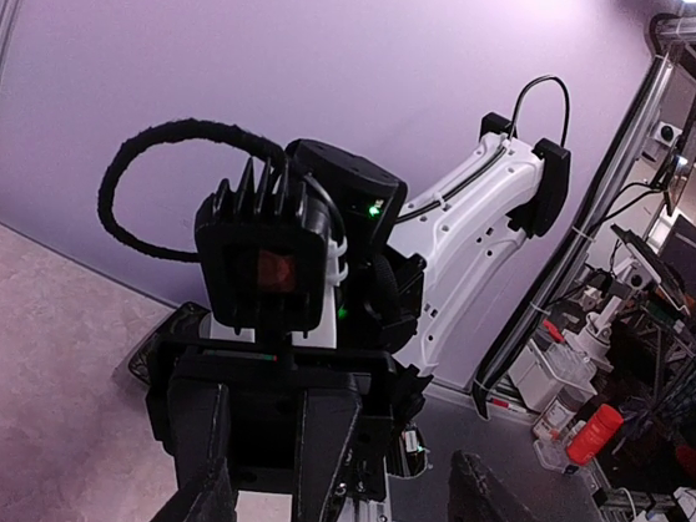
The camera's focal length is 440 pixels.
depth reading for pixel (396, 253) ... 30.1 cm.
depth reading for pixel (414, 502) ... 48.4 cm.
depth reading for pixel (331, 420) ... 14.0 cm.
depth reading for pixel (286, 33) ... 55.5 cm.
